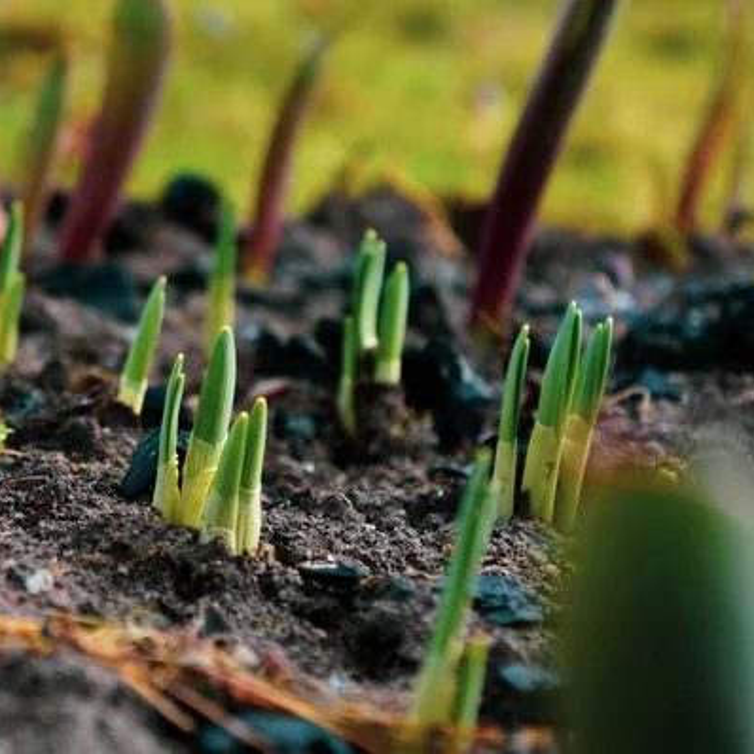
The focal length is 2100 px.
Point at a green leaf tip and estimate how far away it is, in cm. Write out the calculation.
Pixel: (143, 351)
Edge pixels: (129, 406), (161, 275)
Apparent span = √((161 − 129)² + (406 − 275)²) = 135 px
Actual span ≈ 3.8 cm
Depth = focal length × actual span ÷ apparent span = 2100 × 3.8 ÷ 135 = 59.1 cm
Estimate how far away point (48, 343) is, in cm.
69.5
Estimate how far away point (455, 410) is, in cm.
62.9
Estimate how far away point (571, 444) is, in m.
0.53
